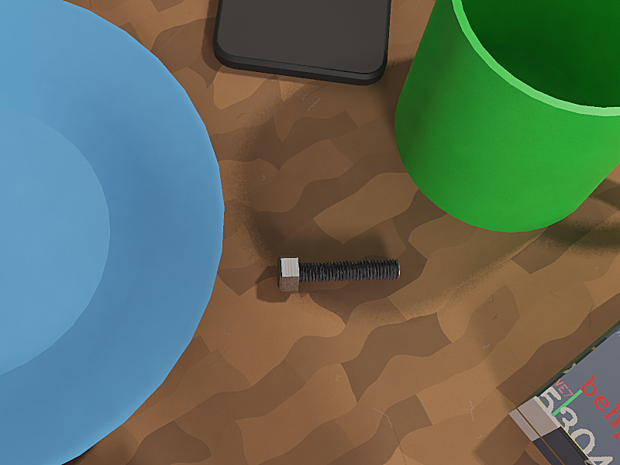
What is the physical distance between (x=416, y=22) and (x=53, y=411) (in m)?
0.22

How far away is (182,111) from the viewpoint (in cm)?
34.2

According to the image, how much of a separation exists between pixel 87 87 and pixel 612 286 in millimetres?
220

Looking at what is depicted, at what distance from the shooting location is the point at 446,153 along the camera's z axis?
333 millimetres

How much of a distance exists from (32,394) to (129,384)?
0.04m

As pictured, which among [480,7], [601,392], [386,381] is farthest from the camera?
[480,7]

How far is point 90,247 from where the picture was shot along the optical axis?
0.34m

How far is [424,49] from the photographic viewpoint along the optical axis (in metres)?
0.33

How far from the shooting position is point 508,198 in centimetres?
33.6

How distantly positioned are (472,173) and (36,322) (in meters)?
0.17

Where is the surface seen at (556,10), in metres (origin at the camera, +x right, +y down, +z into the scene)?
(0.099, -0.089, 0.364)

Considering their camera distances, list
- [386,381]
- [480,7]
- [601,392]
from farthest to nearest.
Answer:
[480,7], [386,381], [601,392]

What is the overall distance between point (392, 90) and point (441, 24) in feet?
0.27

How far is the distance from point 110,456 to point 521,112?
180 mm

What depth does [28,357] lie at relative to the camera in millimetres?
321

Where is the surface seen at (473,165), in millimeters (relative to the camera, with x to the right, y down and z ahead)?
(59, -24, 326)

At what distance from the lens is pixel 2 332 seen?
323mm

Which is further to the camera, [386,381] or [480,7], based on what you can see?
[480,7]

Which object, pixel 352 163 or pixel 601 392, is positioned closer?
pixel 601 392

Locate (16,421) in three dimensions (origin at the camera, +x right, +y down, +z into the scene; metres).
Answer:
(-0.098, 0.063, 0.303)

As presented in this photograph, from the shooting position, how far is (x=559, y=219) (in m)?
0.37

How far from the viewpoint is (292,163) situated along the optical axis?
36.5 centimetres
